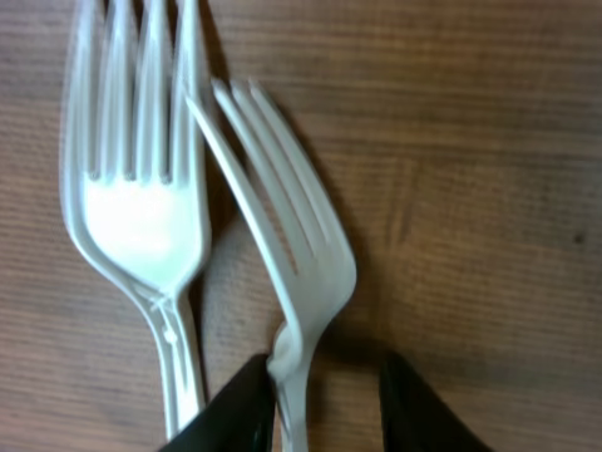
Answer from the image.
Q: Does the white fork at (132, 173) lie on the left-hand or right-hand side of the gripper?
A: left
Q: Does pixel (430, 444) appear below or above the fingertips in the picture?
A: below
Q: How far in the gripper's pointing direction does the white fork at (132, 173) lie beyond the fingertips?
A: 0.7 centimetres
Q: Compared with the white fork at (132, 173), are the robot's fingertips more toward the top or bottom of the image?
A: bottom
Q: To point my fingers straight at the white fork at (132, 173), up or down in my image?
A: up
